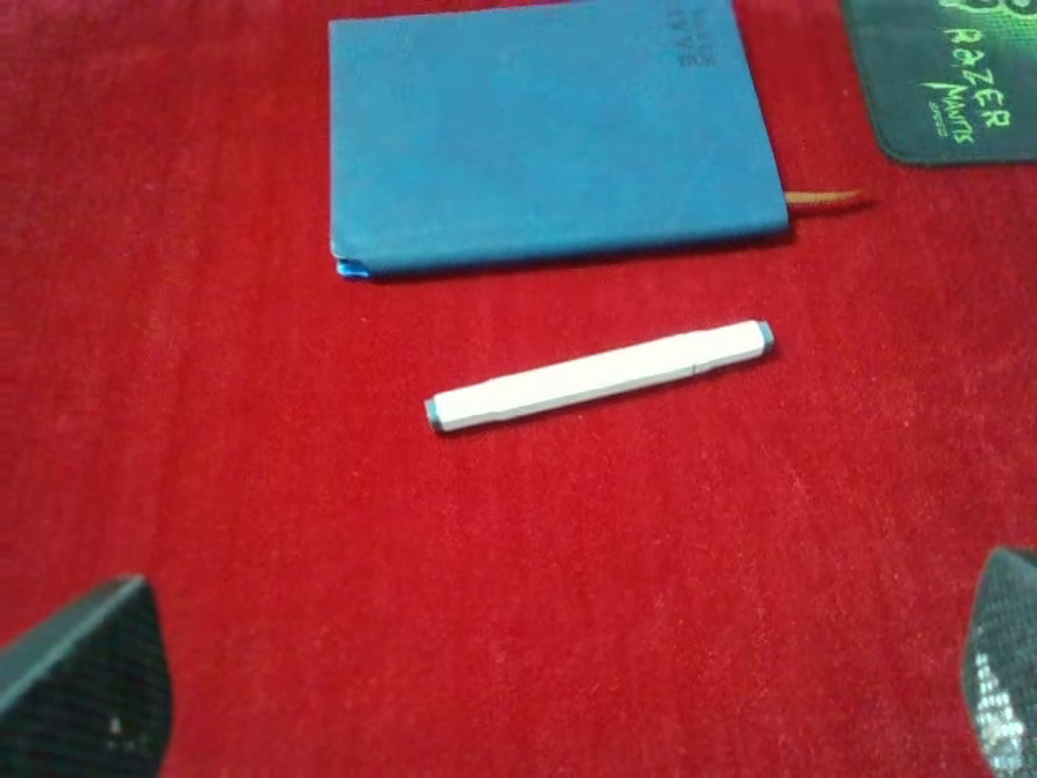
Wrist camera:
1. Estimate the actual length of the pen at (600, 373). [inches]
Approximately 6 inches
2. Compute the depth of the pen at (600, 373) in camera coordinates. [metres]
Approximately 0.42 metres
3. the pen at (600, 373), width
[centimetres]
Approximately 2 centimetres
